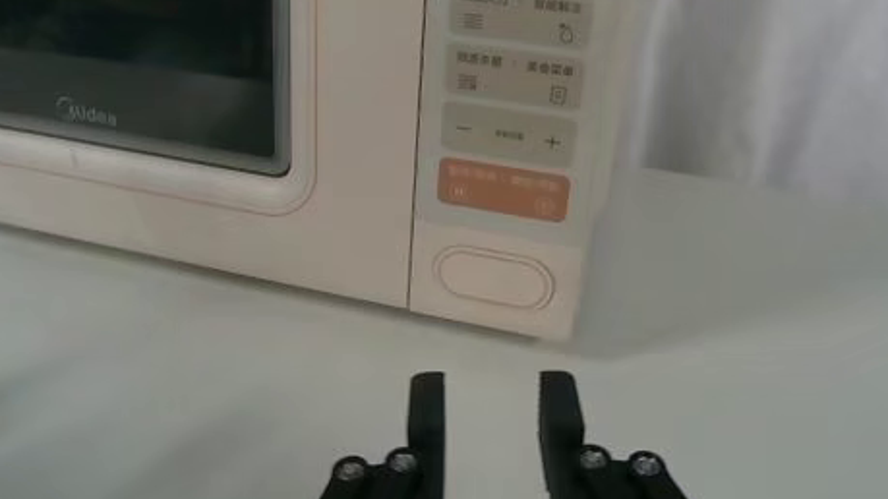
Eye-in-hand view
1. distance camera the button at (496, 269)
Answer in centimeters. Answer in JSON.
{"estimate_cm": 35.6}
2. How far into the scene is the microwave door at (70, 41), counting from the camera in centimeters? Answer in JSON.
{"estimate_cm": 37.3}
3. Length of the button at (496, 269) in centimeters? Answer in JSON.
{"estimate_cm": 5.5}
